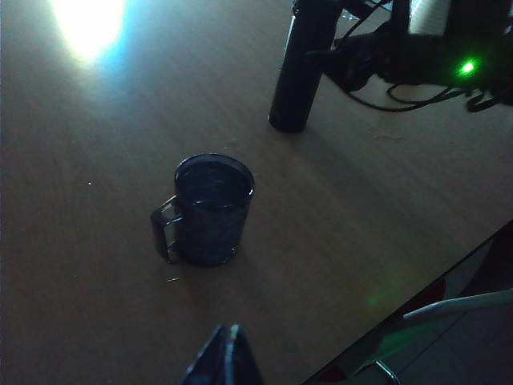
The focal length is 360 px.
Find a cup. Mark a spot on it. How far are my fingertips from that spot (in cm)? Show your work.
Where the fingertips would meet: at (227, 339), depth ≈ 9.5 cm
Cup: at (214, 184), depth ≈ 37.9 cm
Ahead = object depth − fingertip depth = 37.9 − 9.5 = 28.4 cm
Right of the fingertips ≈ -4.2 cm
Down from the fingertips ≈ -4.7 cm
Straight-line distance = √(ahead² + right² + down²) = √(28.4² + (-4.2)² + (-4.7)²) = 29.1 cm
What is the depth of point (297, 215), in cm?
47.9
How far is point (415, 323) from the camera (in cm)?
39.3
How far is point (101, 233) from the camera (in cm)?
40.6
